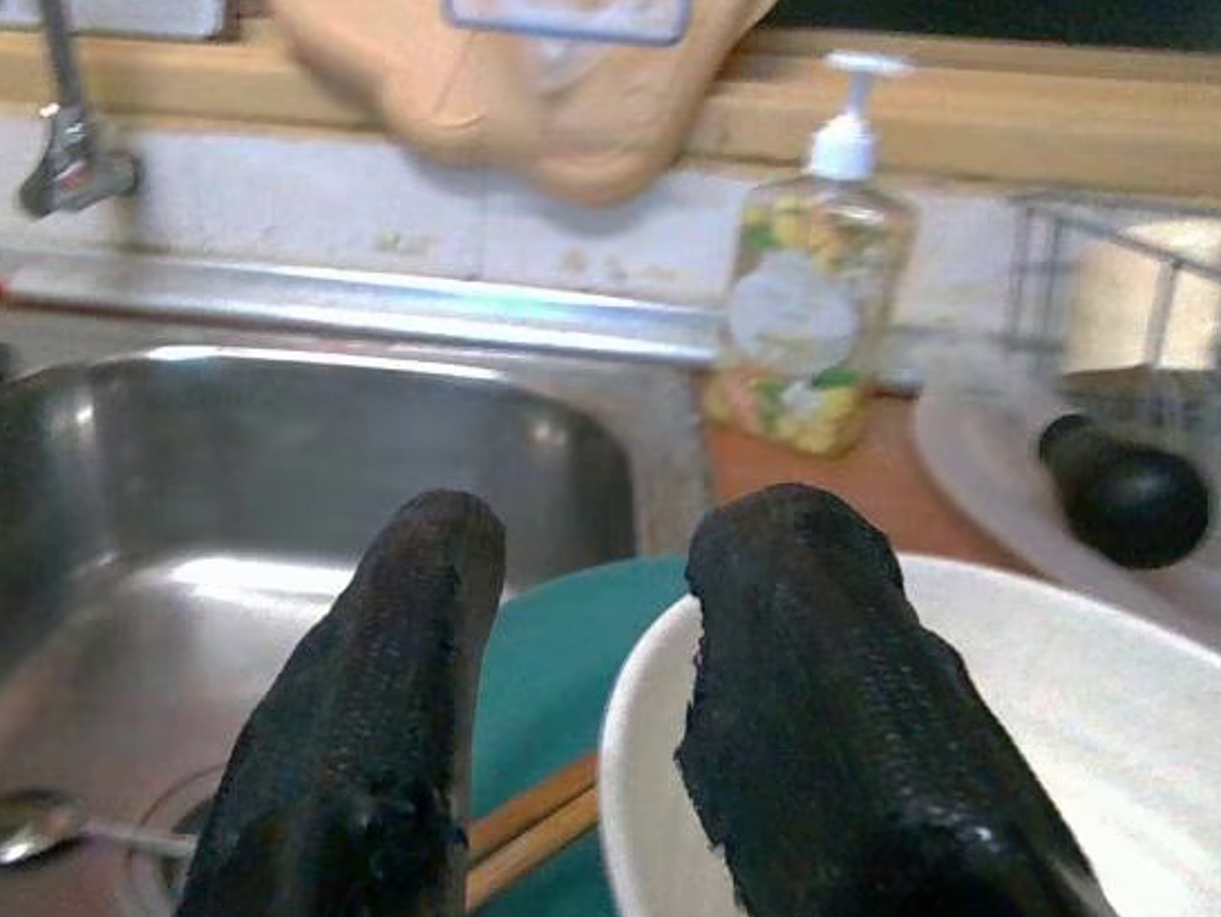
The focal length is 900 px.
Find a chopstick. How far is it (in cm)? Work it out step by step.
Location: (528, 830)
Edges: (510, 801), (547, 857)
Apparent size = √((547 - 510)² + (857 - 801)²) = 67 px
Actual size ≈ 1.2 cm
Distance = focal length × actual size / apparent size = 900 × 1.2 / 67 = 16.1 cm
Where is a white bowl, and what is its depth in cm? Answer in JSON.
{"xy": [1119, 710], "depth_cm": 19.7}
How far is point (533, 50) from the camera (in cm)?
49.5
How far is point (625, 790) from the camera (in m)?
0.153
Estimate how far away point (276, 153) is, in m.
0.563
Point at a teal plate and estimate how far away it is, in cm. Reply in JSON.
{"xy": [562, 640], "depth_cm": 23.6}
